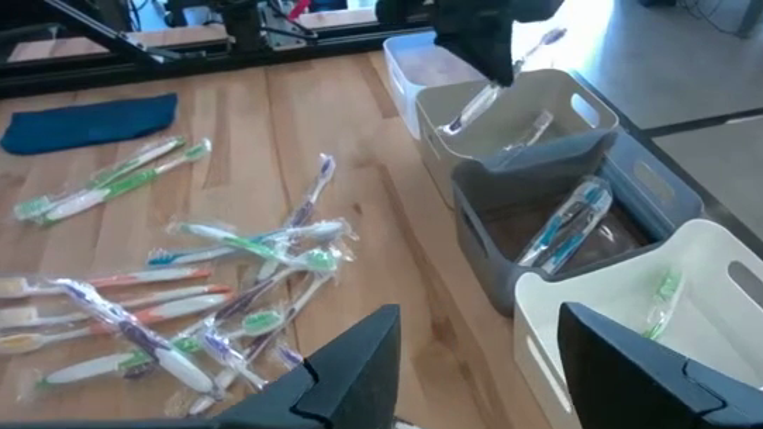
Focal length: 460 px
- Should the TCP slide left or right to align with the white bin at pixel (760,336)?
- Right, that's it.
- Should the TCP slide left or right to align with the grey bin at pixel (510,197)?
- Right, that's it.
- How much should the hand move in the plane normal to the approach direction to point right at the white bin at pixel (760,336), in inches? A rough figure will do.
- The gripper should go 9 in right and 5 in down.
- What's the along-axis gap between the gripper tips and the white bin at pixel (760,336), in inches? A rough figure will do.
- Around 9 in forward.
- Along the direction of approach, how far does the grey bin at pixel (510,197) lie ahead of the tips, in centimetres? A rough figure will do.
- Roughly 38 cm.
